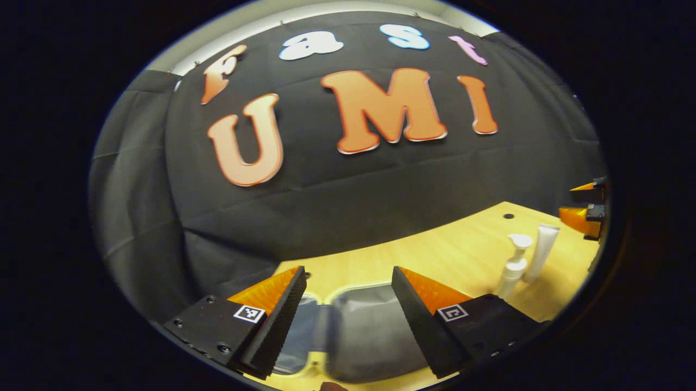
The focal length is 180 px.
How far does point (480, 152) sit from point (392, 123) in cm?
40.0

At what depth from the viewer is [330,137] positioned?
1.599 feet

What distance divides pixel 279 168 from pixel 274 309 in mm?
506

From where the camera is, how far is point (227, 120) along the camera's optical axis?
43.4 cm

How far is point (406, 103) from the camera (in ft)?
1.49

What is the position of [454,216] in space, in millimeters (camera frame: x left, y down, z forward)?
(-447, 83, 627)

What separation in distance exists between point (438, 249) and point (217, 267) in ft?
3.00

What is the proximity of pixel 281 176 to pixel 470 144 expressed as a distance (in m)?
0.70

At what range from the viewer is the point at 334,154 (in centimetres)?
51.0

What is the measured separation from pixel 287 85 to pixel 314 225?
0.55 meters

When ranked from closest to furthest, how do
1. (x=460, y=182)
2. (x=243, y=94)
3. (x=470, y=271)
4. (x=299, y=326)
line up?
(x=299, y=326)
(x=470, y=271)
(x=243, y=94)
(x=460, y=182)

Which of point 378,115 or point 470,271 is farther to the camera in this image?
point 378,115

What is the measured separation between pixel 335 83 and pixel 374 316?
2.325ft

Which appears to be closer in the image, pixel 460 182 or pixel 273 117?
pixel 273 117

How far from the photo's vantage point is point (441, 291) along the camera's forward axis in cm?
9.3

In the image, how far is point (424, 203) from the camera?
595mm

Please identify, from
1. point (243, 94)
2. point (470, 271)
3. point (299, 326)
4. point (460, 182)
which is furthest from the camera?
point (460, 182)

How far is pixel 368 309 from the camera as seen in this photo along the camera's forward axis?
32.6 centimetres

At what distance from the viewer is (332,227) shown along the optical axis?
0.61 meters

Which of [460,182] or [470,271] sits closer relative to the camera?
[470,271]

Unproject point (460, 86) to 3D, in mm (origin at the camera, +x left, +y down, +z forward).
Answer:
(-445, -504, 427)

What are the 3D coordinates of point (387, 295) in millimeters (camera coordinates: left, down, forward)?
(-93, 256, 339)

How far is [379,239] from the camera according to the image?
2.091 ft
